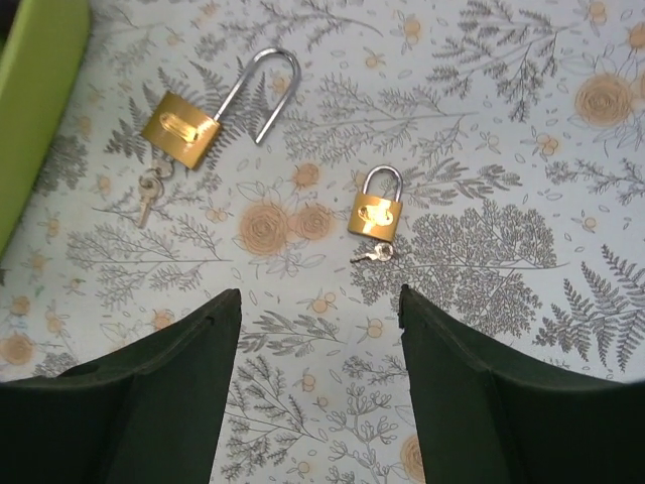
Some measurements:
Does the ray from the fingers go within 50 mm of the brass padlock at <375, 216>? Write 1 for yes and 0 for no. 0
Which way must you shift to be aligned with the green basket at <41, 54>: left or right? left
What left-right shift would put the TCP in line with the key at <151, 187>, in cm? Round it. left by 15 cm
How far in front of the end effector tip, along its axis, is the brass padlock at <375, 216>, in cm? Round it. 13 cm
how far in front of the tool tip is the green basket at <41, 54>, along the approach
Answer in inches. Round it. 9 in
